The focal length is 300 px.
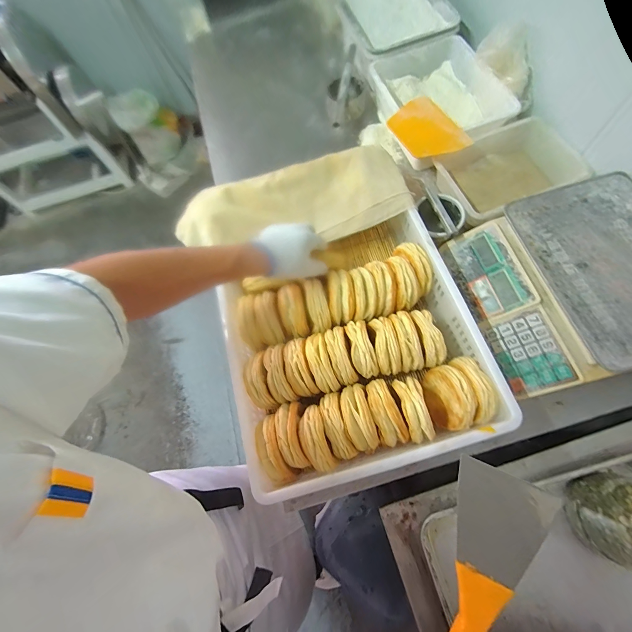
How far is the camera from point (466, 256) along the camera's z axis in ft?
2.046

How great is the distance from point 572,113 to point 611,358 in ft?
4.932

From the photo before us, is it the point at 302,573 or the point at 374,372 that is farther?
the point at 302,573

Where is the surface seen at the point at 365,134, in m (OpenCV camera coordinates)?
(0.146, -0.530, 0.891)

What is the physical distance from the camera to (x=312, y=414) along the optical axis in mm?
487

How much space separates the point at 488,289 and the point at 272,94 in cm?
94.7

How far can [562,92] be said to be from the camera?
54.21 inches

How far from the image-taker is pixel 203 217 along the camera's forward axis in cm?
64.6

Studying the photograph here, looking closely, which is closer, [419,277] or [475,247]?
[419,277]

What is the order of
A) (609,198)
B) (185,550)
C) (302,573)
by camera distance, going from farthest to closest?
1. (302,573)
2. (609,198)
3. (185,550)

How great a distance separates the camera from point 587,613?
458 millimetres

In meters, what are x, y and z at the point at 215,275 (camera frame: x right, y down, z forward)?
(-0.143, -0.056, 0.436)

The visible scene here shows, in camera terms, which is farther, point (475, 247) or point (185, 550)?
point (475, 247)

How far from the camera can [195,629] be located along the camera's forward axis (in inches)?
10.50

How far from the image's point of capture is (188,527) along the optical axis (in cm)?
31.4

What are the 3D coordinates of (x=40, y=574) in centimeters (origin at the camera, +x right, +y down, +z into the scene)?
(-17.0, 16.0, 18.6)

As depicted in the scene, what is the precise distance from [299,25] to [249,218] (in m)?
1.248

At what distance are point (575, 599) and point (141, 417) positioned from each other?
1.688m

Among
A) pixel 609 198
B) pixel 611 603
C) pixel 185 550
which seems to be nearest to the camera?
pixel 185 550

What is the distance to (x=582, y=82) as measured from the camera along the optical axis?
1.342m

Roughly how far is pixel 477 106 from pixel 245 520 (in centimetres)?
117.6

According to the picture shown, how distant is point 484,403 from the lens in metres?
0.472

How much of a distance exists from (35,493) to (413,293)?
1.756 feet
